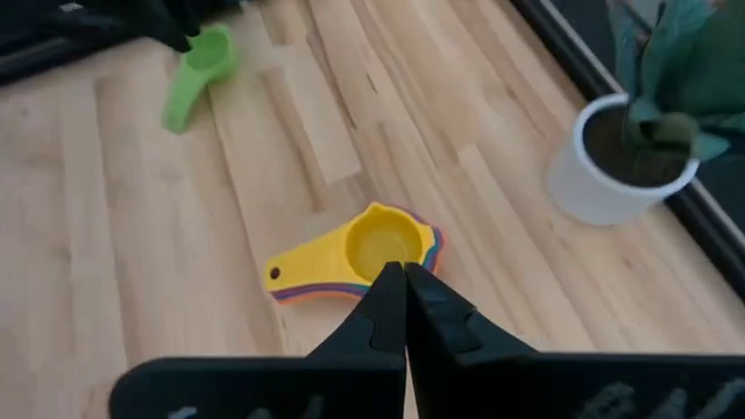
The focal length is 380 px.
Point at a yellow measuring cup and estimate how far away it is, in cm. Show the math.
Position in the image: (332, 267)
Edges: (265, 286), (432, 226)
Apparent size = sqrt((432 - 265)^2 + (286 - 226)^2) = 177 px
Real size: about 14.2 cm
Depth = focal length * real size / apparent size = 380 * 14.2 / 177 = 30.5 cm
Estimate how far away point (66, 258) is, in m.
0.39
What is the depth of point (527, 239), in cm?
35.8
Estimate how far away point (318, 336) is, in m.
0.34
